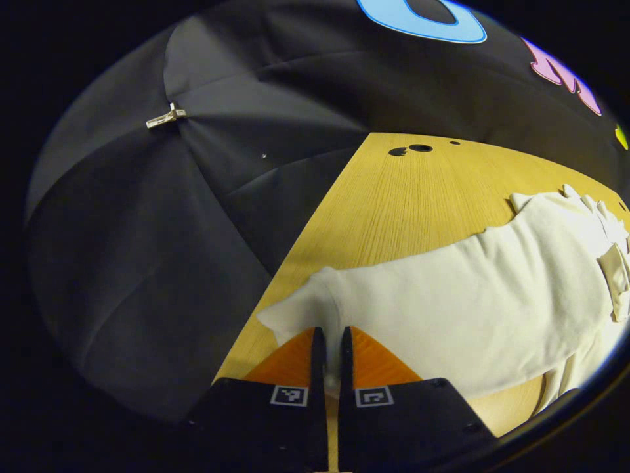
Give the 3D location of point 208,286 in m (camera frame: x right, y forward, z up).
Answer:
(-0.271, 0.468, -0.138)

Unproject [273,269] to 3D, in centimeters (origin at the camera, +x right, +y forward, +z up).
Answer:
(-12.8, 62.3, -11.1)

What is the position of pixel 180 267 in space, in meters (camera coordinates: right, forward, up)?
(-0.316, 0.415, -0.077)

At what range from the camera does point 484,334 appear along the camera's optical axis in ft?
0.33

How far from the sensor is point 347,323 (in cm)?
13.8

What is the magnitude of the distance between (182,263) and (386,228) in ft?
1.47

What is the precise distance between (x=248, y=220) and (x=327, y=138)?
33.5 centimetres

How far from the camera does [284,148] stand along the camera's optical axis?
1.693 ft

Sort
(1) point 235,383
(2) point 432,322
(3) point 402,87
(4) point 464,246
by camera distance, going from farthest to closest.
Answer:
(3) point 402,87 > (4) point 464,246 > (2) point 432,322 > (1) point 235,383

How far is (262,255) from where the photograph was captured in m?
0.60

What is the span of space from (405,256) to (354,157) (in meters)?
0.30

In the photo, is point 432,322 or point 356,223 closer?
point 432,322

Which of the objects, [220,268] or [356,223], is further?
[220,268]

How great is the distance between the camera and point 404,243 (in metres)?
0.19

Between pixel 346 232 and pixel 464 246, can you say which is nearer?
pixel 464 246

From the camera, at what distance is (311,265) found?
7.65 inches

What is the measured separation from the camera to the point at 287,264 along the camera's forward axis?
202 mm

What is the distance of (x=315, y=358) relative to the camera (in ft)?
0.31

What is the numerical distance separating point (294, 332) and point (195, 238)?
420mm

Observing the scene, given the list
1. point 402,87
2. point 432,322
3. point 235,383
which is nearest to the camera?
point 235,383

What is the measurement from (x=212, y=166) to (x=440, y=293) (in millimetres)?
545

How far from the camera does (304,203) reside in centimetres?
60.7

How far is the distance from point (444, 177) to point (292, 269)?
0.28 metres
